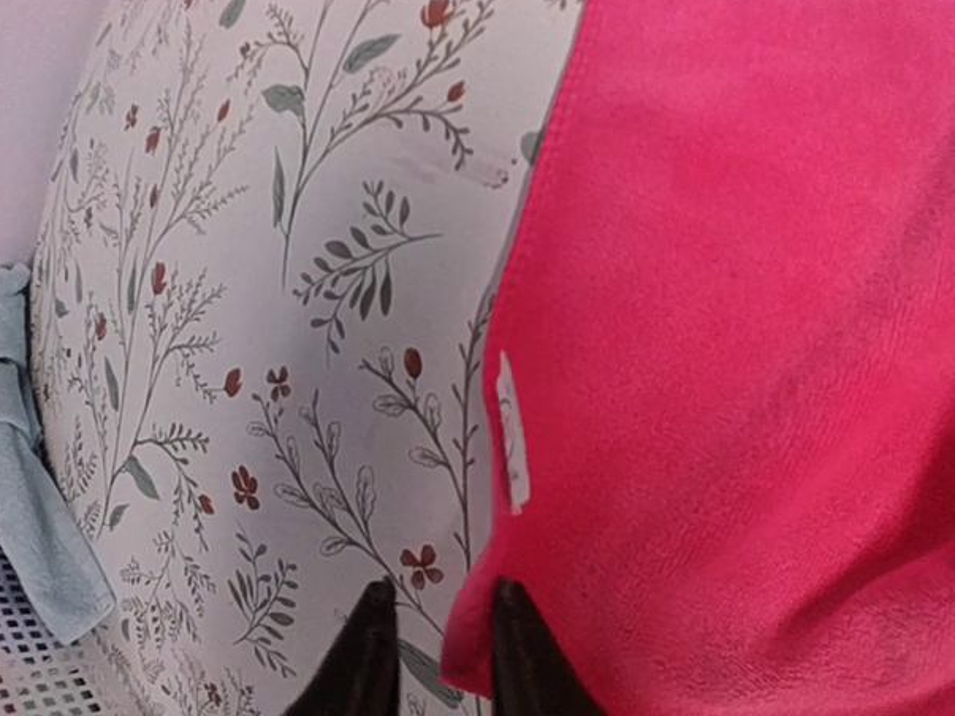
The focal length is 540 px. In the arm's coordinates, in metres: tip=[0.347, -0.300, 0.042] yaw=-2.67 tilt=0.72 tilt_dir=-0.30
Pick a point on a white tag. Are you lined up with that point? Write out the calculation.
White tag: at (517, 458)
Spot straight below the gripper: (445, 601)
Error right in the picture ≈ -0.002 m
Error up in the picture ≈ 0.022 m
Picture right, in the arm's axes = (cos(yaw), sin(yaw)) = (cos(-2.67), sin(-2.67)) = (-0.891, -0.454)
Picture up, in the arm's axes = (-sin(yaw), cos(yaw)) = (0.454, -0.891)
Move = error right × picture right + error up × picture up = -0.002 × (-0.891, -0.454) + 0.022 × (0.454, -0.891) = (0.012, -0.019) m
Goal = tip + move = (0.347, -0.300) + (0.012, -0.019) = (0.359, -0.319) m
Distance to move = √(0.012² + (-0.019)²) = 0.022 m
Lined up (within 0.02 m)? 0.022 ≥ 0.02, so no
